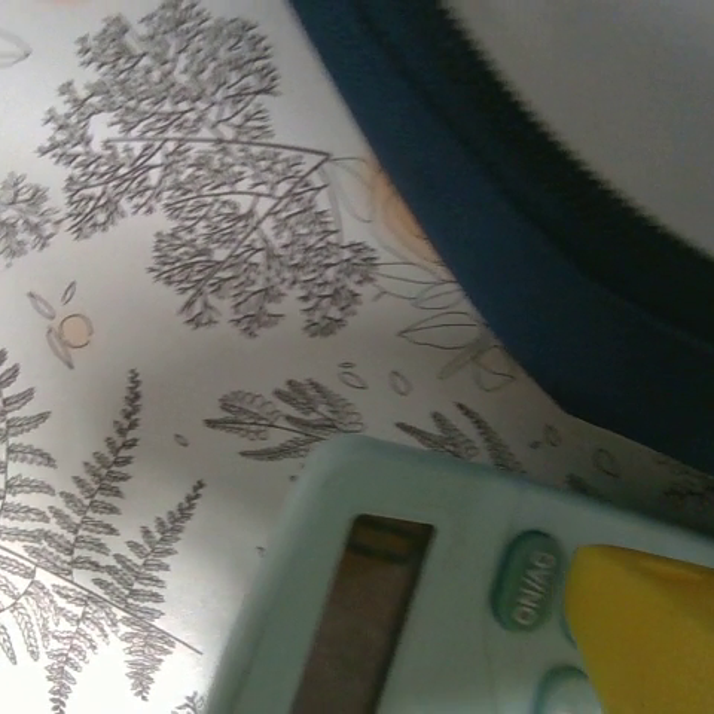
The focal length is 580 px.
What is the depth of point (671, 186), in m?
0.12
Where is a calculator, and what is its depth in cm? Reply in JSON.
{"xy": [415, 594], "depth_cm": 9.3}
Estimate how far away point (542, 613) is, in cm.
10.1
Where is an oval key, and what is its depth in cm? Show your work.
Position in the image: (531, 580)
Edges: (514, 631), (540, 532)
Size in the image = √((540 - 514)² + (631 - 532)²) = 102 px
Real size ≈ 1.8 cm
Distance = focal length · real size / size in the image = 580 · 1.8 / 102 = 10.2 cm
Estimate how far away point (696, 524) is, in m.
0.12
